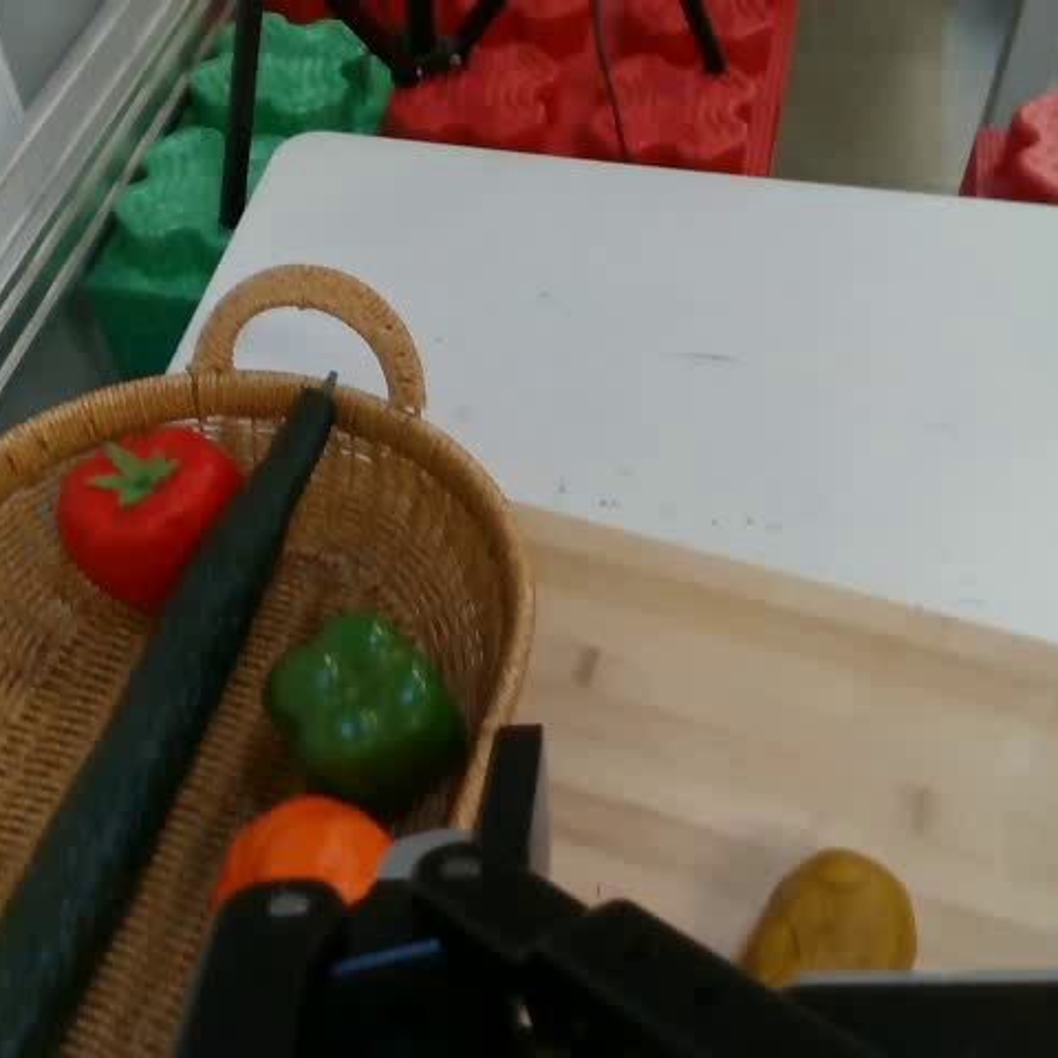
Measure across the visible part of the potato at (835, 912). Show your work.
Actual size ≈ 5.6 cm
Edge pixels: (754, 925), (911, 902)
Size in the image = √((911 - 754)² + (925 - 902)²) = 159 px
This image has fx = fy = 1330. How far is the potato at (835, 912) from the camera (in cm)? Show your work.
Distance = focal length × actual size / size in the image = 1330 × 5.6 / 159 = 46.8 cm
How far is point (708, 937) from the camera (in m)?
0.516
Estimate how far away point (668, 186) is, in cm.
81.8
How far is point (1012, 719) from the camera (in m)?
0.578
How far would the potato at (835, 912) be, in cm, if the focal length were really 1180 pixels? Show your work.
Distance = focal length × actual size / size in the image = 1180 × 5.6 / 159 = 41.6 cm
